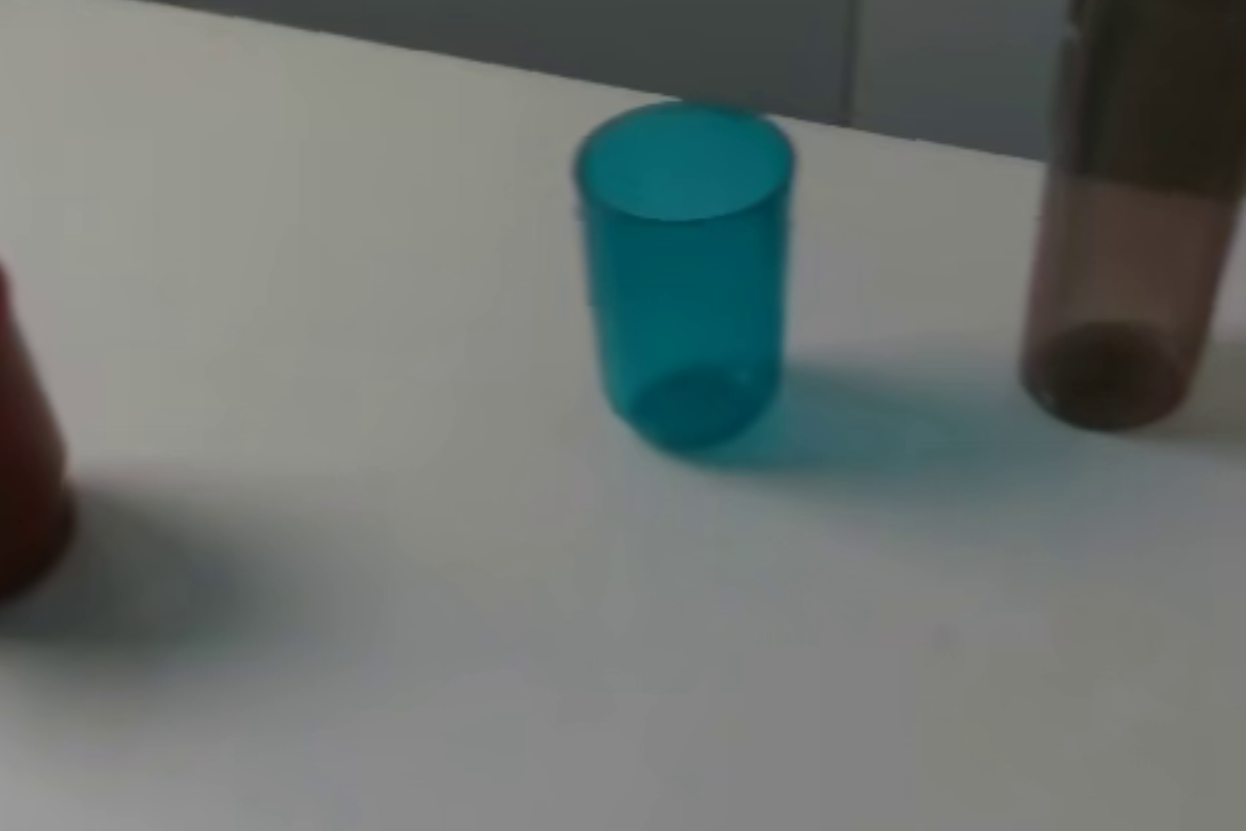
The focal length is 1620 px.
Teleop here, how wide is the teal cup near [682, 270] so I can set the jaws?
About 52 mm.
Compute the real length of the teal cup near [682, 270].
About 92 mm.
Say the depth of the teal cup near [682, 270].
About 407 mm.
